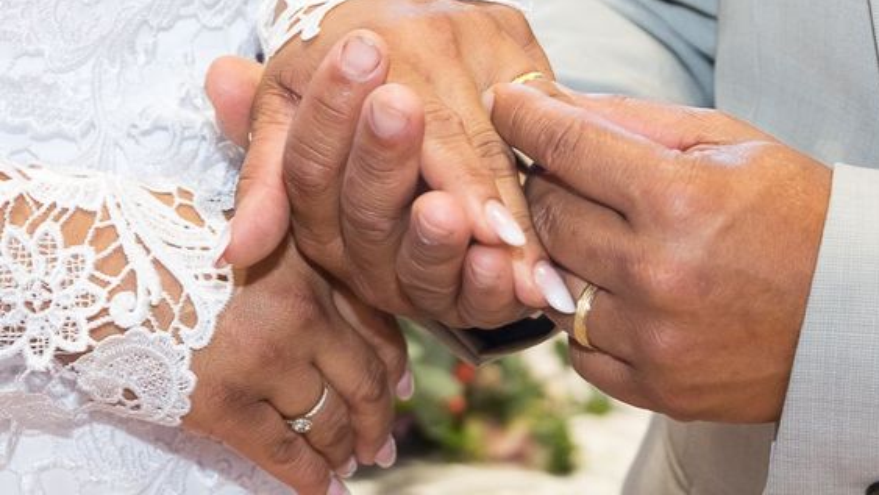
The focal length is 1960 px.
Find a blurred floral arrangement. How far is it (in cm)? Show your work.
Position in the image: (494, 408)
Endpoints: (400, 405), (606, 413)
Apparent size = √((606 − 400)² + (413 − 405)²) = 206 px
Actual size ≈ 14.8 cm
Distance from the camera = focal length × actual size ÷ apparent size = 1960 × 14.8 ÷ 206 = 140.8 cm
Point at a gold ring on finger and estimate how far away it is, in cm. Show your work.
Position in the image: (584, 316)
Endpoints: (580, 344), (589, 283)
Apparent size = √((589 − 580)² + (344 − 283)²) = 62 px
Actual size ≈ 2.1 cm
Distance from the camera = focal length × actual size ÷ apparent size = 1960 × 2.1 ÷ 62 = 66.4 cm
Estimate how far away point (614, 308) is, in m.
0.66
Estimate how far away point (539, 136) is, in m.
0.67
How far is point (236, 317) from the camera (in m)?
0.69
